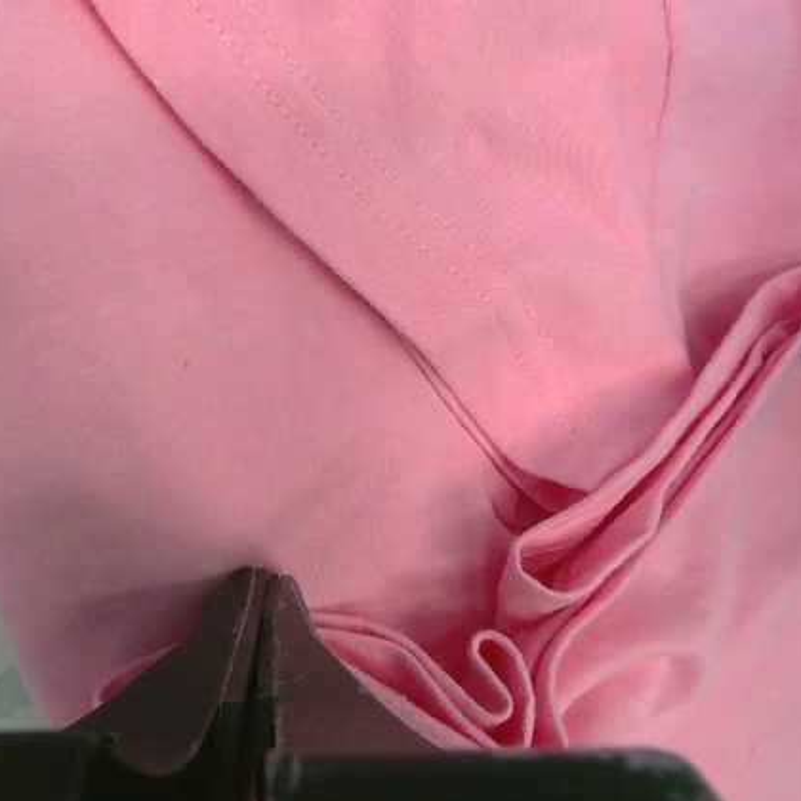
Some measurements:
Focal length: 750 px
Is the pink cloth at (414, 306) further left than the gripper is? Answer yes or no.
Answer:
No.
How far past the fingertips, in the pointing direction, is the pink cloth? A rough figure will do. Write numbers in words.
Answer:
Three centimetres.
